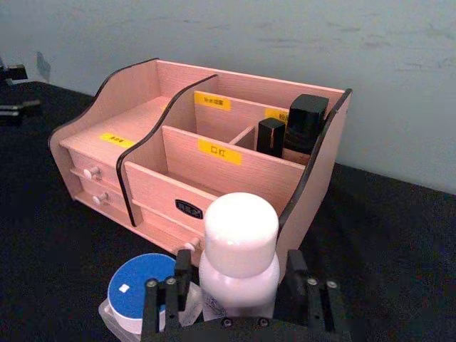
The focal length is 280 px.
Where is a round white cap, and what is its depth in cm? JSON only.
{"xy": [241, 222], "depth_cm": 12.5}
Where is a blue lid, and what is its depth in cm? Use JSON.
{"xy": [125, 290], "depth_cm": 19.8}
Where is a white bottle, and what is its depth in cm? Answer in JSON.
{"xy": [239, 272], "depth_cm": 12.8}
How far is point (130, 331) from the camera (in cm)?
19.0
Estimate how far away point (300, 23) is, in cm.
36.7
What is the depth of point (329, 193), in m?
0.366
